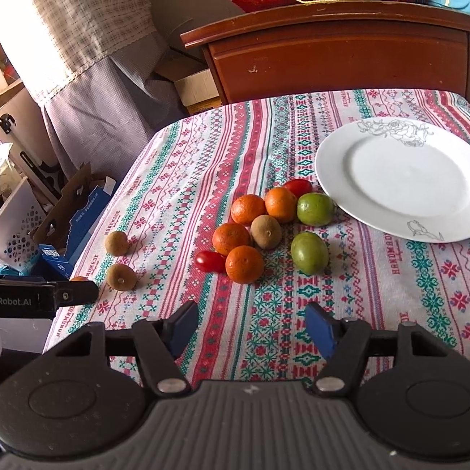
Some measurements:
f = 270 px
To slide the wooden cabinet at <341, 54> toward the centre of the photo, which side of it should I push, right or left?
Right.

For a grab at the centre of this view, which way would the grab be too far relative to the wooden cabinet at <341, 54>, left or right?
Left.

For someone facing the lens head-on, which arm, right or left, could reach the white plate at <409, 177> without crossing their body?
Left.

